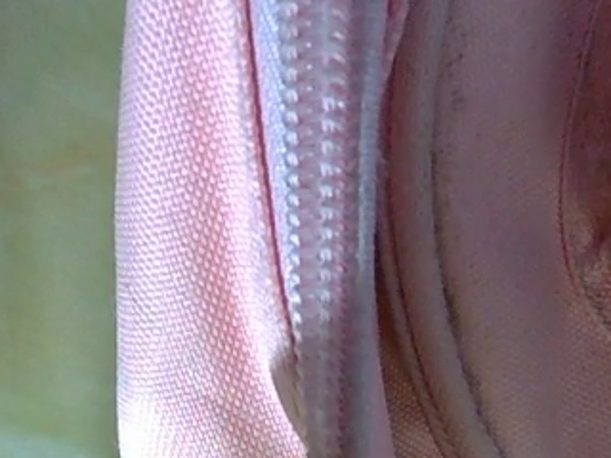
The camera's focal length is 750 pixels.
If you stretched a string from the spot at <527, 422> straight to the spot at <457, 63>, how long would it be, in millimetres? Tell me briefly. Taking depth into account, the spot at <527, 422> and the spot at <457, 63> are 51 millimetres apart.
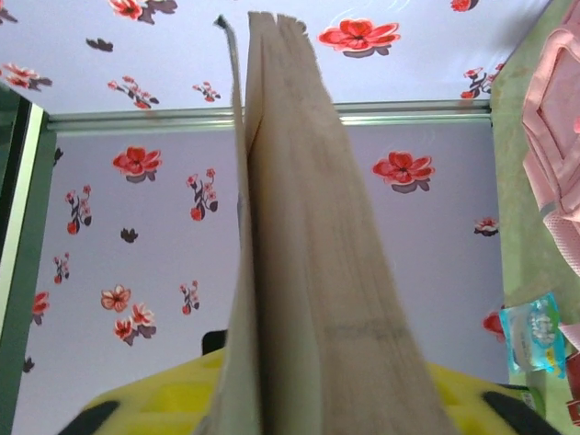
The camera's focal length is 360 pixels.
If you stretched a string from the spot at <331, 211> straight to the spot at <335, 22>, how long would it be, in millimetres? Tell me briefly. Taking depth into account, the spot at <331, 211> and the spot at <335, 22> are 530 millimetres apart.
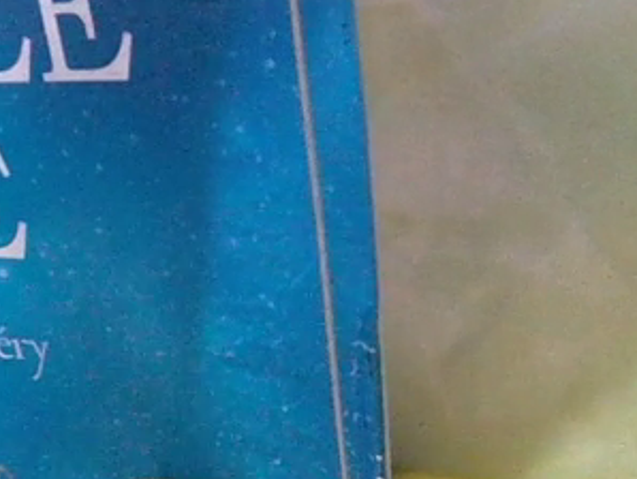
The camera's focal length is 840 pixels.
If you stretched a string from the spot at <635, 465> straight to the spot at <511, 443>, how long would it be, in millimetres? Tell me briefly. Taking depth into account, the spot at <635, 465> and the spot at <511, 443> are 11 millimetres apart.
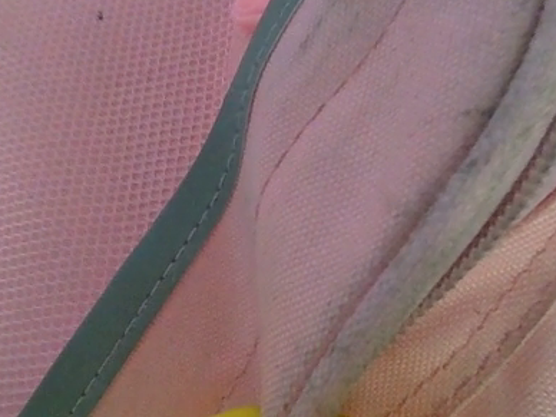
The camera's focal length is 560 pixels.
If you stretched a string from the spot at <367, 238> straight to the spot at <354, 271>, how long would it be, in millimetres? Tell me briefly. Taking depth into account, the spot at <367, 238> and the spot at <354, 271> are 5 millimetres apart.
